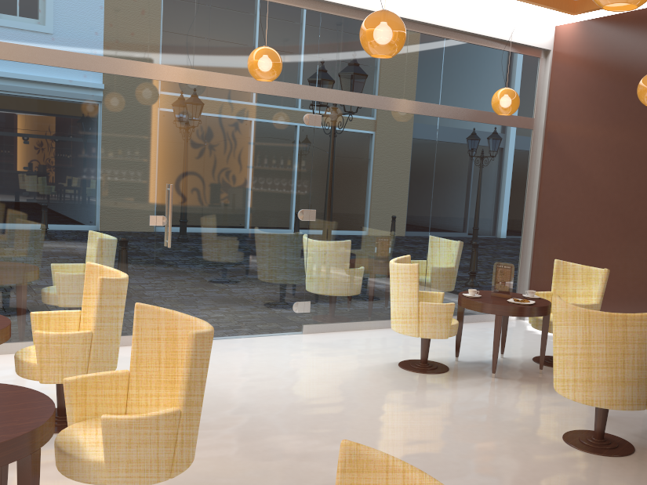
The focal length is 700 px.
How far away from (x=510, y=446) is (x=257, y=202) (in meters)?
3.66

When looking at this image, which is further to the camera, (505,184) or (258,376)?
(505,184)

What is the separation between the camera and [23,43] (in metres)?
5.96

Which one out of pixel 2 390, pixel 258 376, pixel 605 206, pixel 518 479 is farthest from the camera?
pixel 605 206

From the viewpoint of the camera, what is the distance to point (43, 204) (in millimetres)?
6170

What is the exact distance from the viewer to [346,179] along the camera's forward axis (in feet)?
25.0

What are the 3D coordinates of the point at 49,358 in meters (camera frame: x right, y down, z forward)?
(-1.66, 0.70, 4.25)

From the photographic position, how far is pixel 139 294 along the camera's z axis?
666 centimetres

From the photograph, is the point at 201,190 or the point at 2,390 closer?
the point at 2,390

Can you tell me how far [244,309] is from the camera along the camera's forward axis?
721cm

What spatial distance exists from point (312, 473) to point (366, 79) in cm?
480

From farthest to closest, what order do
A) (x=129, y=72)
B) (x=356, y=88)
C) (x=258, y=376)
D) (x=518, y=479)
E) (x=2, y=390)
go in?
1. (x=356, y=88)
2. (x=129, y=72)
3. (x=258, y=376)
4. (x=518, y=479)
5. (x=2, y=390)

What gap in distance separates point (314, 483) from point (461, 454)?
1086mm

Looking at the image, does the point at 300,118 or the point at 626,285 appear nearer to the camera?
the point at 300,118

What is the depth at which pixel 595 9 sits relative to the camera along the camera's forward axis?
8.08 m

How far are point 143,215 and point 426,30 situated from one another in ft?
12.5

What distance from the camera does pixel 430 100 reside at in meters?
8.06

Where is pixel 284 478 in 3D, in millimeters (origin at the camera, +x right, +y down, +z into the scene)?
(-223, 1342, 3923)

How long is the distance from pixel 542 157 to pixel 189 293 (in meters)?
4.89

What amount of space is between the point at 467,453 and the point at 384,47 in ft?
8.66

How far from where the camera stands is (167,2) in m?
6.50

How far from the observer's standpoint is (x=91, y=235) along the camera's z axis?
21.0ft

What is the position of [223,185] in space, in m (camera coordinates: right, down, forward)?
(-0.98, -0.57, 6.96)
